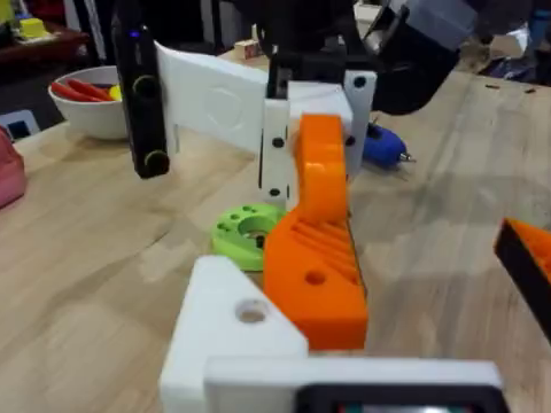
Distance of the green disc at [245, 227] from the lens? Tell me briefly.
From where the picture was taken, the green disc at [245, 227] is about 43.6 cm away.
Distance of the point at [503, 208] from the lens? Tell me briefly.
From where the picture was taken, the point at [503, 208] is about 47.7 cm away.
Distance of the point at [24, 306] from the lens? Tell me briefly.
From where the picture was taken, the point at [24, 306] is about 37.2 cm away.
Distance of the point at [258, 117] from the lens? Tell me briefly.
From where the picture was taken, the point at [258, 117] is about 29.3 cm away.
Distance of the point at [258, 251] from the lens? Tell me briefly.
From where the picture was taken, the point at [258, 251] is about 38.9 cm away.
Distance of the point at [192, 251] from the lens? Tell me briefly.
From where the picture was taken, the point at [192, 251] is about 42.3 cm away.
